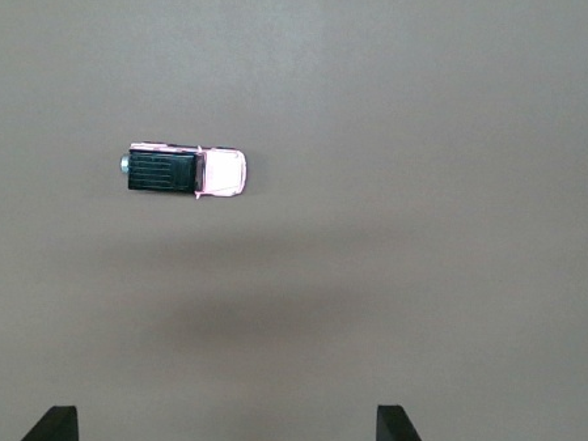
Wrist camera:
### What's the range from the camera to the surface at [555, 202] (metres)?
0.602 m

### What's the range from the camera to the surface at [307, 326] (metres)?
0.612 m

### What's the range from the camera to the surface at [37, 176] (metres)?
0.555 m

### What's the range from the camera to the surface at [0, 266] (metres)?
0.571 m

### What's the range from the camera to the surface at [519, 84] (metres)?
0.573 m

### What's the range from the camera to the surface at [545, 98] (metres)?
0.578 m

